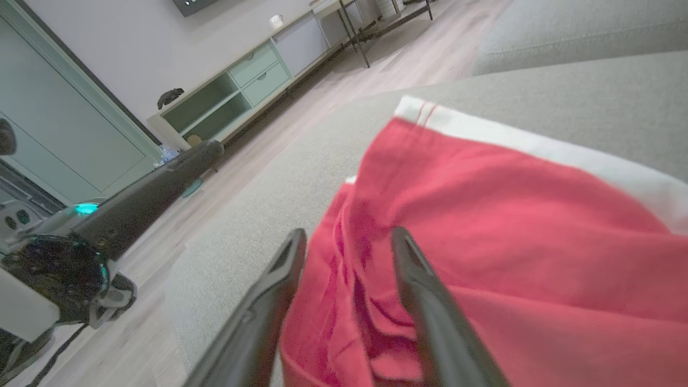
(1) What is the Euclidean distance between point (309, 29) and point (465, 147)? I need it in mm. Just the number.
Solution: 2555
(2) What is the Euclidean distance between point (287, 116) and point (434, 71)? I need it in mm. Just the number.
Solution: 1144
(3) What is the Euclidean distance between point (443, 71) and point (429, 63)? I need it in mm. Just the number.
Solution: 210
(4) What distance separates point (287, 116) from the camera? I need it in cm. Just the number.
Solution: 205.4
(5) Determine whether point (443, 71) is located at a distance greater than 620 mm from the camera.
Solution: Yes.
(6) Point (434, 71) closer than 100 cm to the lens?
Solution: No.
